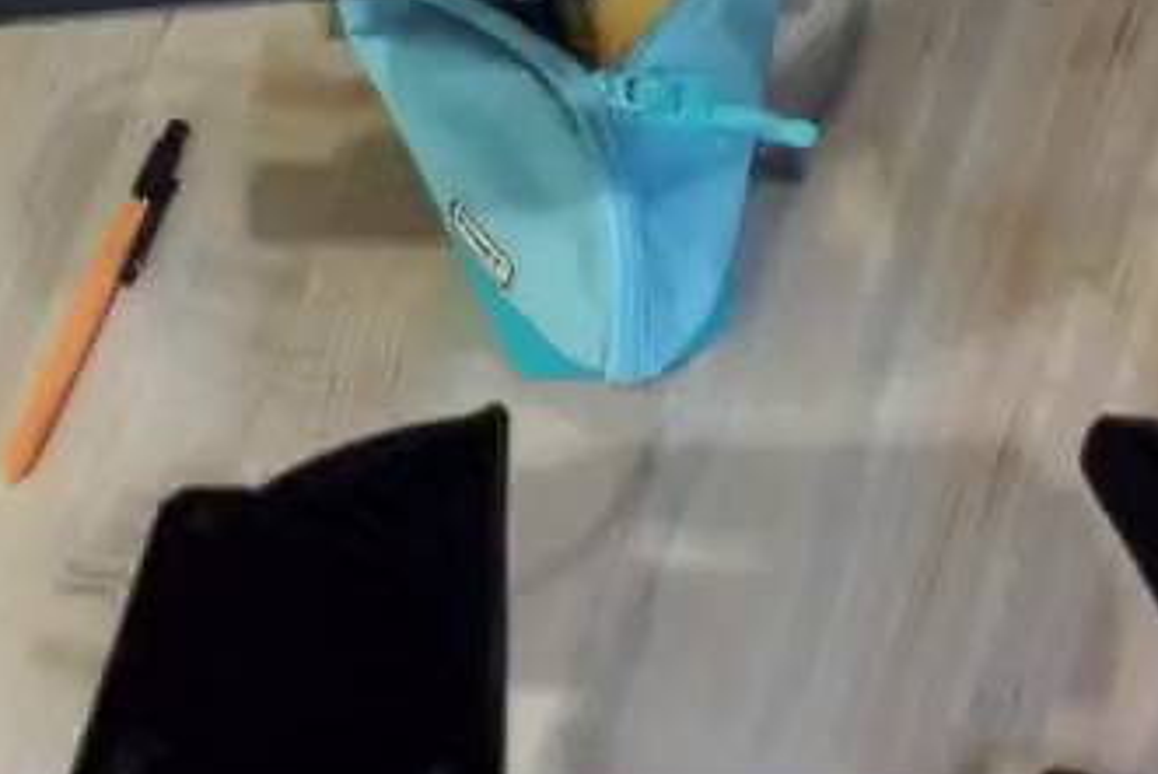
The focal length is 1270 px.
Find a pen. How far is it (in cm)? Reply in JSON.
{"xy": [85, 309], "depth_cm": 46.9}
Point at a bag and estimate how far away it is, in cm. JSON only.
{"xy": [592, 173], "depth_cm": 37.4}
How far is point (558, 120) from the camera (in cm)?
38.1
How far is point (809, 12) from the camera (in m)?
0.46
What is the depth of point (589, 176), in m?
0.38
